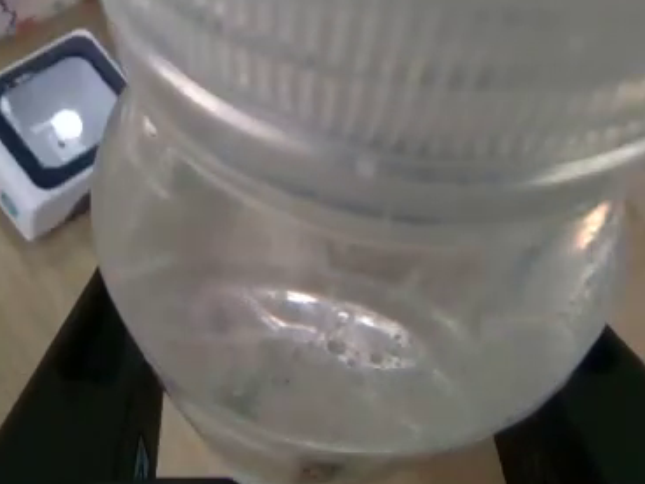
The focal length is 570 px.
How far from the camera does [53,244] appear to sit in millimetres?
383

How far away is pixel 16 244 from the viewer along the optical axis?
37.2 centimetres

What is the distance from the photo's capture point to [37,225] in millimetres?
358

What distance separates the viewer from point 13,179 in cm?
33.6

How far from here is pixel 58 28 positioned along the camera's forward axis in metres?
0.435

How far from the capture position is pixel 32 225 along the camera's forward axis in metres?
0.353

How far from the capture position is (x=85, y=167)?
35.1 centimetres

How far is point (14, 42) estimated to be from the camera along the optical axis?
418mm
